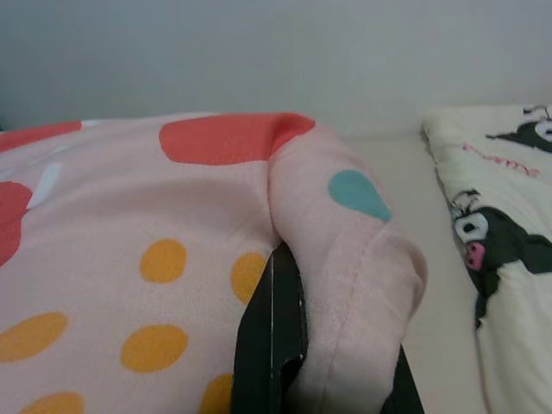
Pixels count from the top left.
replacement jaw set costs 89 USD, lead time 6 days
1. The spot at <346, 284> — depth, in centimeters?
6.6 centimeters
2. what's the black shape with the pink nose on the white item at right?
It's a printed cartoon character.
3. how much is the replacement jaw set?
The replacement jaw set costs 89 USD.
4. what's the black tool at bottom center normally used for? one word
Gripping
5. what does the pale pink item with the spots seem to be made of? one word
Fabric
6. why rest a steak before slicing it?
Resting helps the meat hold on to its juices when it's cut.
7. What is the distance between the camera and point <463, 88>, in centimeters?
92.9 centimeters
